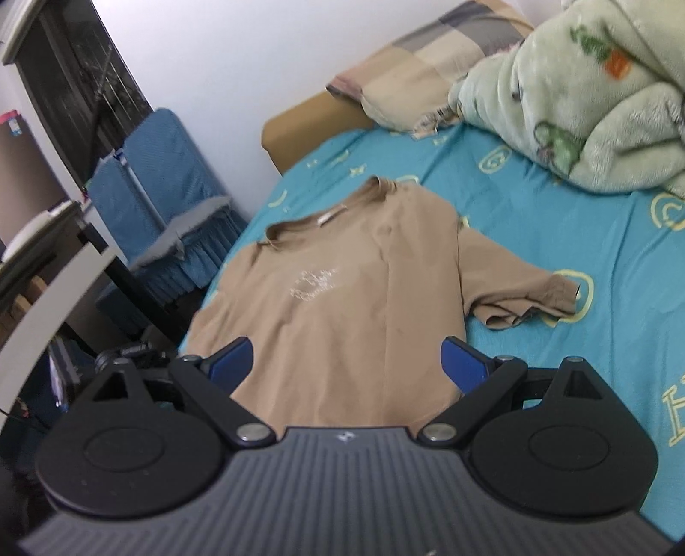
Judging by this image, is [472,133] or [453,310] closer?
[453,310]

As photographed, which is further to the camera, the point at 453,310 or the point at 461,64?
the point at 461,64

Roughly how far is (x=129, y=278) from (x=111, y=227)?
35.78 inches

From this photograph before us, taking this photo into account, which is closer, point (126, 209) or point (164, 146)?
point (164, 146)

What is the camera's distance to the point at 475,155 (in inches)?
21.68

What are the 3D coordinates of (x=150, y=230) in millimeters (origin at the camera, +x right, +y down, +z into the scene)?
(-975, -158, 1349)

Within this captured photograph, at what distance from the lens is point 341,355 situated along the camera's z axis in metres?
0.281

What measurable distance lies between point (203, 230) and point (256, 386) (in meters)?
0.917

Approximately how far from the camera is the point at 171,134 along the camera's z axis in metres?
1.125

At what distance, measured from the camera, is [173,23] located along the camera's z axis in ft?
2.837

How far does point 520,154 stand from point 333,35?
85.2 cm

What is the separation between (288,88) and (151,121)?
63.2cm

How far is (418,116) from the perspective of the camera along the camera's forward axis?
0.726 m

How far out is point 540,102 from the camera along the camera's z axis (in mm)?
305

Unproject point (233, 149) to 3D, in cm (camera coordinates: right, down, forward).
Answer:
(-47.6, -47.1, 120.5)

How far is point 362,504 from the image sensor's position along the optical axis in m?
0.038

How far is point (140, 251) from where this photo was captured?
140.2 cm

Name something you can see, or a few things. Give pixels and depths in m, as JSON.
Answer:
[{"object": "tan T-shirt", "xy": [342, 299], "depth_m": 0.337}, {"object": "turquoise bedsheet", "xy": [535, 239], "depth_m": 0.312}]
